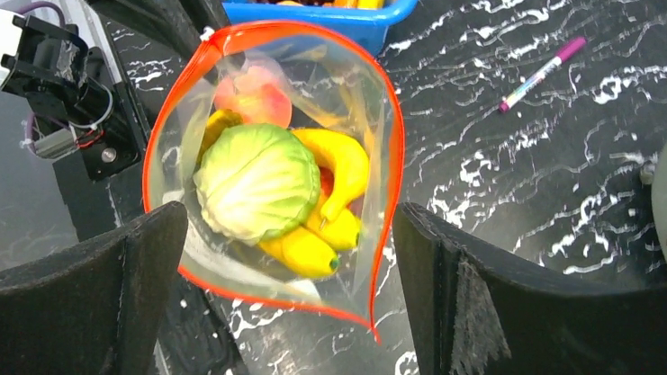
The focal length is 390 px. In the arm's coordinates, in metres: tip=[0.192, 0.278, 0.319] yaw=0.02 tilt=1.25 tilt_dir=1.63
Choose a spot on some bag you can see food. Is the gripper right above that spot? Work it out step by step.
Bag you can see food: pixel (276, 146)
Spot straight below the gripper: (319, 257)
Error right in the picture ~ -0.025 m
Error up in the picture ~ 0.072 m
Picture right, in the arm's axes = (cos(yaw), sin(yaw)) = (cos(0.02), sin(0.02)) = (1.000, 0.020)
Picture up, in the arm's axes = (-sin(yaw), cos(yaw)) = (-0.020, 1.000)
Move = error right * picture right + error up * picture up = -0.025 * (1.000, 0.020) + 0.072 * (-0.020, 1.000) = (-0.026, 0.071) m
Target = tip + move = (0.192, 0.278) + (-0.026, 0.071) = (0.166, 0.349) m
Length of the move = sqrt((-0.026)**2 + 0.071**2) = 0.076 m
Lined up (within 0.02 m)? 0.076 >= 0.02, so no
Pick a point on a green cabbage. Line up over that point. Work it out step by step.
Green cabbage: pixel (257, 174)
Spot straight below the gripper: (319, 257)
Error right in the picture ~ -0.038 m
Error up in the picture ~ 0.053 m
Picture right, in the arm's axes = (cos(yaw), sin(yaw)) = (cos(0.02), sin(0.02)) = (1.000, 0.020)
Picture up, in the arm's axes = (-sin(yaw), cos(yaw)) = (-0.020, 1.000)
Move = error right * picture right + error up * picture up = -0.038 * (1.000, 0.020) + 0.053 * (-0.020, 1.000) = (-0.039, 0.052) m
Target = tip + move = (0.192, 0.278) + (-0.039, 0.052) = (0.153, 0.330) m
Length of the move = sqrt((-0.039)**2 + 0.052**2) = 0.065 m
Lined up to begin with (within 0.02 m)? 0.065 >= 0.02, so no
